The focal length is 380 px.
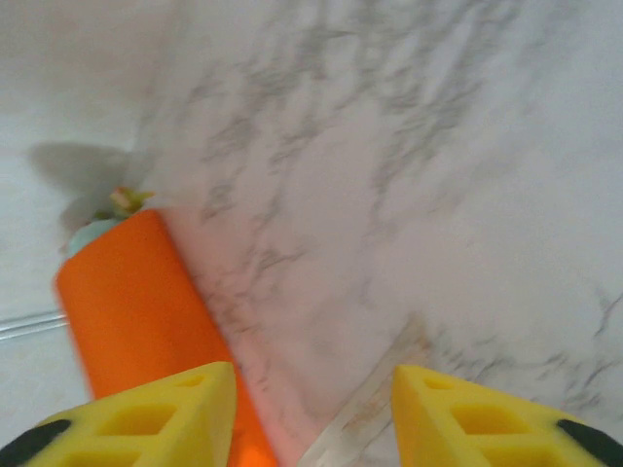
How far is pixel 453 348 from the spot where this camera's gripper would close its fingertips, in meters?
0.102

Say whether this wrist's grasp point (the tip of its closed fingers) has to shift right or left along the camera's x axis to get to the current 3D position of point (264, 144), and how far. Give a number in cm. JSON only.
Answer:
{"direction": "left", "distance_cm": 3.3}

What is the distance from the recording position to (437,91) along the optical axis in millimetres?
163

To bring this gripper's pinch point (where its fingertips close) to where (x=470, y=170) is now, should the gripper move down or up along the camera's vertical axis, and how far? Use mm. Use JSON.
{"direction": "up", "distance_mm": 63}

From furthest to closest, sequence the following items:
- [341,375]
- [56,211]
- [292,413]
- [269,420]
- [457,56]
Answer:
[56,211] > [269,420] > [292,413] > [341,375] > [457,56]

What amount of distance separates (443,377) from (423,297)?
10.1 centimetres

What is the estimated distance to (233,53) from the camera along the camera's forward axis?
276 millimetres

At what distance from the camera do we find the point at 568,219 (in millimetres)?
133

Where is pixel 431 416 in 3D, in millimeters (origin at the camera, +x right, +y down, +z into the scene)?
(21, 31, 65)

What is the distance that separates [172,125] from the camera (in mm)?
367

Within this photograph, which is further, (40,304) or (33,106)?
(40,304)

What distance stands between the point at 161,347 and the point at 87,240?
0.785ft

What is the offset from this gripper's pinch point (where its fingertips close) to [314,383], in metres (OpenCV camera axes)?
(0.002, 0.060, 0.156)

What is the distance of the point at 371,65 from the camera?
188mm

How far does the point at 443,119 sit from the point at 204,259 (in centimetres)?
25.1

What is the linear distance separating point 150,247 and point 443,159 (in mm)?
278

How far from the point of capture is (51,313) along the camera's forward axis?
0.767 m

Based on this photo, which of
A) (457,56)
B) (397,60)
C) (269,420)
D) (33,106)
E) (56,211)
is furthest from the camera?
(56,211)

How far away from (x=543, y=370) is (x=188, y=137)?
316 millimetres

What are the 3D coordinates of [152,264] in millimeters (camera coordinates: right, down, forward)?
(-140, 24, 337)

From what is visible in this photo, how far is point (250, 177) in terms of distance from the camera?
0.910 feet

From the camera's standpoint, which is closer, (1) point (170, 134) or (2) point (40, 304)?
(1) point (170, 134)

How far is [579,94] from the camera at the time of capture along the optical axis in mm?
126

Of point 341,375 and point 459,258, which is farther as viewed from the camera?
point 341,375

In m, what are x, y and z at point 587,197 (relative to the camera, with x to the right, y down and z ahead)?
(0.093, -0.013, 0.128)

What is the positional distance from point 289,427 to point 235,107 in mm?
238

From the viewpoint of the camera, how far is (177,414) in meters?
0.066
